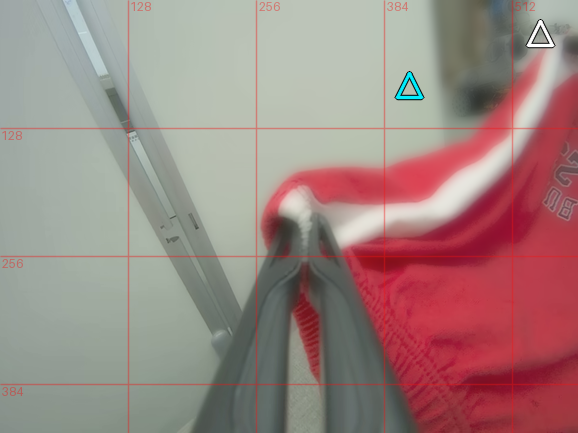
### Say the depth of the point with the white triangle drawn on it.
~228.6cm

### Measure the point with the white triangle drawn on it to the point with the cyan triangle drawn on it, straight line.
~248.8cm

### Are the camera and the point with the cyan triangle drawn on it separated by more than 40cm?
yes

